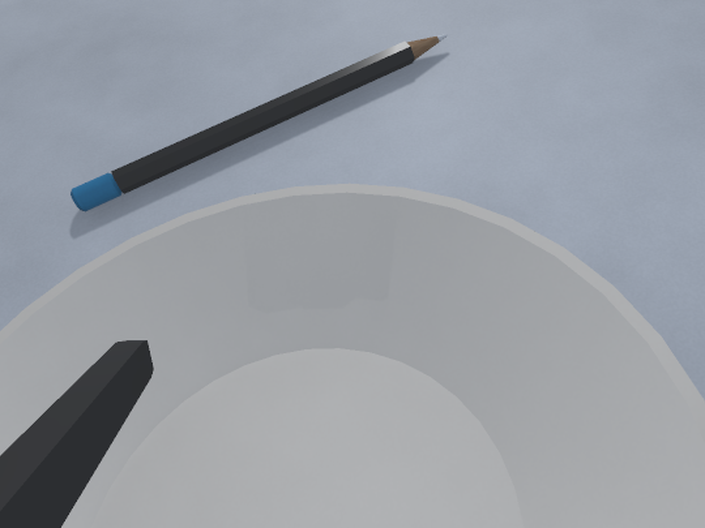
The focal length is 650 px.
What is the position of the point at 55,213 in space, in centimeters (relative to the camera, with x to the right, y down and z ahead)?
(-9.0, -1.6, 20.7)

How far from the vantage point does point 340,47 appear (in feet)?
0.766

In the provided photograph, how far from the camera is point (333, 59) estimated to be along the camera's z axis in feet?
0.754

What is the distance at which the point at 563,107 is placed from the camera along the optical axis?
0.635 feet

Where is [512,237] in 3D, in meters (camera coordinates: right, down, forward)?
(0.035, -0.006, 0.139)

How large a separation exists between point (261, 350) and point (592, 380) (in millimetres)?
75

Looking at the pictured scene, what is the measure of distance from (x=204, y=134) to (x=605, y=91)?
0.124 metres

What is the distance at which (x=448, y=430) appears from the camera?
13.6cm

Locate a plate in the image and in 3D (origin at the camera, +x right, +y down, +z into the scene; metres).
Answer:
[345,399], at (-0.001, 0.030, 0.145)

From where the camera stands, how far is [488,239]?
14.2 cm

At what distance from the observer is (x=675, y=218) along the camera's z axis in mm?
161

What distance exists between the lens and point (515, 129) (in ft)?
0.629

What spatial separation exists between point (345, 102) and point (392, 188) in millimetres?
71

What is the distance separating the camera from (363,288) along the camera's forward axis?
0.504 feet

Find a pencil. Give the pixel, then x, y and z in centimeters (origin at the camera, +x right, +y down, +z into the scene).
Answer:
[247, 124], at (-3.3, -4.4, 20.7)
